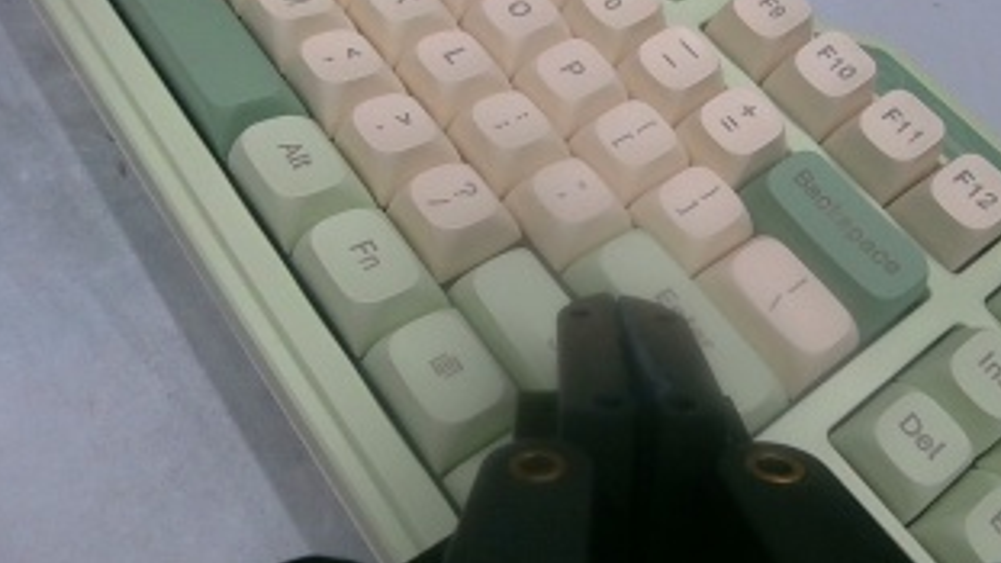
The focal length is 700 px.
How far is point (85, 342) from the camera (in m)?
0.127
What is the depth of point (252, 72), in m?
0.127
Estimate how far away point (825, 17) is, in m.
0.217
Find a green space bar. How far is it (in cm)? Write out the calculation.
Location: (210, 62)
Edges: (151, 60), (231, 6)
Size in the image = sqrt((231 - 151)**2 + (60 - 6)**2) = 97 px
Physical size ~ 1.8 cm
Distance from the camera = focal length * physical size / size in the image = 700 * 1.8 / 97 = 13.0 cm
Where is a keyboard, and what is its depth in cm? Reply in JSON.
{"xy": [452, 136], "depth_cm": 13.2}
